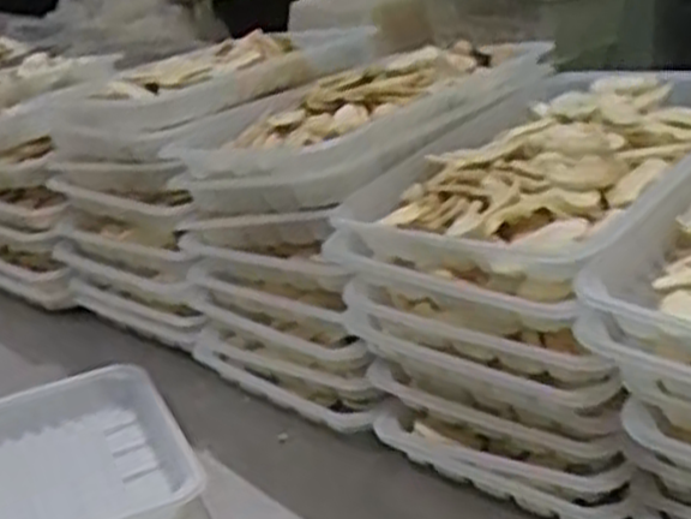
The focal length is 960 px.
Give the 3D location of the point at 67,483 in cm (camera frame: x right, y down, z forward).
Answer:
(-17.0, 13.7, 59.3)

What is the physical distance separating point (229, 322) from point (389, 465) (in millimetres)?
147

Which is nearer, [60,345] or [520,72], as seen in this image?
[520,72]

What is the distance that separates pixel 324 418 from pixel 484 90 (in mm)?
228

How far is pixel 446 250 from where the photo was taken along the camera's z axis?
46.1 centimetres

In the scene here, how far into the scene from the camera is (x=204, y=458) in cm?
58.5

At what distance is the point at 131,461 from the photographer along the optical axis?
594 mm

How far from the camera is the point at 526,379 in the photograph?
18.33 inches

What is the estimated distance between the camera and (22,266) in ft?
2.611

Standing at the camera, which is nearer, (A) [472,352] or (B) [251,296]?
(A) [472,352]

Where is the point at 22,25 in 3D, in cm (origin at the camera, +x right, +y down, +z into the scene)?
(-61.2, -44.2, 184.3)

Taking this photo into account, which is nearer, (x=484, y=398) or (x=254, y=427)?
(x=484, y=398)

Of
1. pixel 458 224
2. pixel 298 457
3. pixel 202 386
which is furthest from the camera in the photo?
pixel 202 386

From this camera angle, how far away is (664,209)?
43.3 centimetres

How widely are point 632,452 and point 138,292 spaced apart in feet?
1.265

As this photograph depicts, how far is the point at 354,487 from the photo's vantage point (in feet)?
1.835

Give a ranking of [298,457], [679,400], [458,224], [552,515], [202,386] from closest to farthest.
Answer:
[679,400] → [458,224] → [552,515] → [298,457] → [202,386]

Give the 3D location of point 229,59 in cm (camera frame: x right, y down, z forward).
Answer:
(-8.4, -14.6, 70.4)

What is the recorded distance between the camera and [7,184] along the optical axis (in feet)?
2.490

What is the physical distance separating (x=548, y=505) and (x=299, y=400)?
179 mm

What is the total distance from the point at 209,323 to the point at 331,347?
0.108 metres

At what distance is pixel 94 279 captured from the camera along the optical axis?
2.403 feet

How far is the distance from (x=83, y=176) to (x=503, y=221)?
14.07 inches
